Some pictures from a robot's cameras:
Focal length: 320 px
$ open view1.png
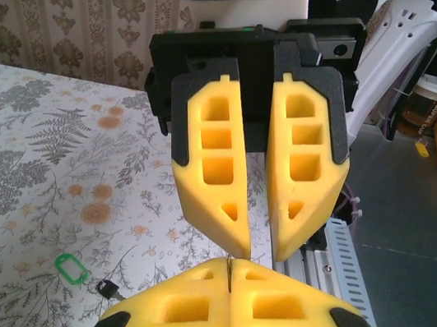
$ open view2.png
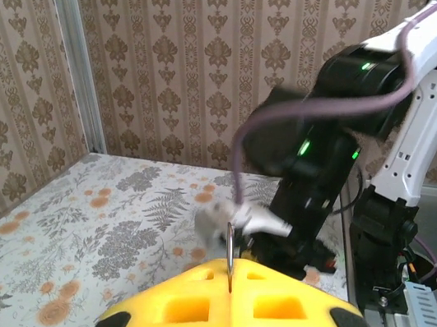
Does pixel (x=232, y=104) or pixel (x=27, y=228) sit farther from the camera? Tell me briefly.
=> Pixel (x=232, y=104).
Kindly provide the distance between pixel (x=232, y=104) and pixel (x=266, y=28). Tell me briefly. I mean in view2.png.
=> Looks like 20.1 cm.
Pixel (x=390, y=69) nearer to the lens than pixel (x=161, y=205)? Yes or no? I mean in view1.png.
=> Yes.
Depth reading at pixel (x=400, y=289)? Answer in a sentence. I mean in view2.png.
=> Pixel (x=400, y=289) sits about 50.0 cm away.
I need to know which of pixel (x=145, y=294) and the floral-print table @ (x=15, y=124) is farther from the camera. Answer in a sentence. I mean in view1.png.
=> The floral-print table @ (x=15, y=124) is farther.
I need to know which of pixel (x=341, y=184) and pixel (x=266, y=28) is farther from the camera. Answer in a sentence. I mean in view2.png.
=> I think pixel (x=266, y=28).
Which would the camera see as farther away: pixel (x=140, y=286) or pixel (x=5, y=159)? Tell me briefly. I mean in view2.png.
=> Farther: pixel (x=5, y=159)
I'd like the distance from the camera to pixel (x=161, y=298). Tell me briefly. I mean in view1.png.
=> Somewhere near 7.0 cm.
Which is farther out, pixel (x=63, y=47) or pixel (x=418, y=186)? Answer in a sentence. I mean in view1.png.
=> Pixel (x=63, y=47) is the more distant one.
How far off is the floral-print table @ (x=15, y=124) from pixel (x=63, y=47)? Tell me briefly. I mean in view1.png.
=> About 25.8 cm apart.
